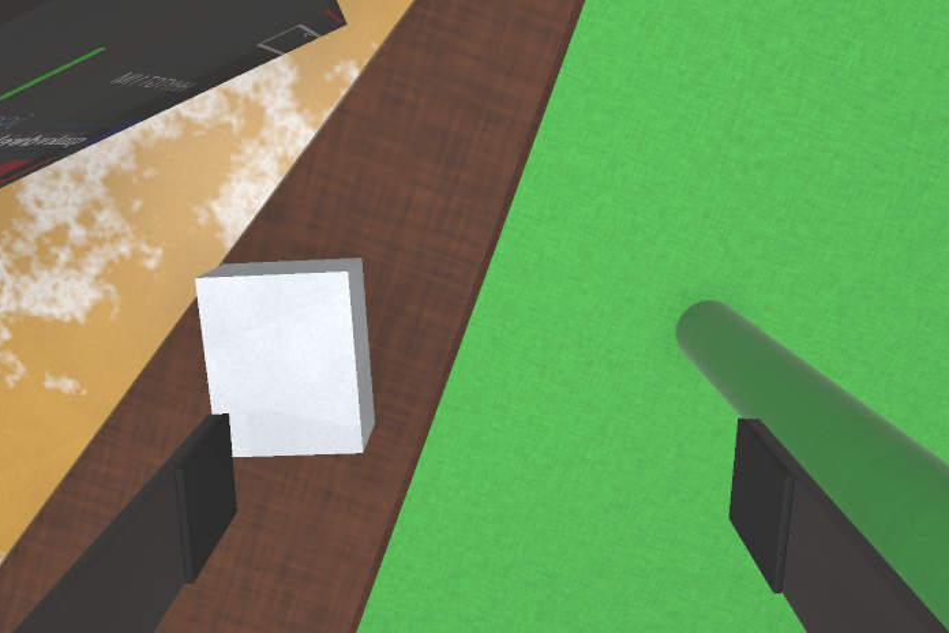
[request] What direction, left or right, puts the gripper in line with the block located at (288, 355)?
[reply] Left.
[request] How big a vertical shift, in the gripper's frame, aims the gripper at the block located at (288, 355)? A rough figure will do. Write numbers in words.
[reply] Twenty-three millimetres up.
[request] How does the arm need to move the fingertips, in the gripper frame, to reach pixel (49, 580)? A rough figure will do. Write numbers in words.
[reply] One hundred twelve millimetres left / forty-five millimetres down / twenty-two millimetres forward.
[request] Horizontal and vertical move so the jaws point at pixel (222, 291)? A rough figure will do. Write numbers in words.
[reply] Fifty-five millimetres left / thirty-seven millimetres up.
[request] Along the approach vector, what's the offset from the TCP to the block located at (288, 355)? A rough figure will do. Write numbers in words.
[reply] Five millimetres.
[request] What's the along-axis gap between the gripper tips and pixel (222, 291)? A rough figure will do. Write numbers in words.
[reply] Six millimetres.
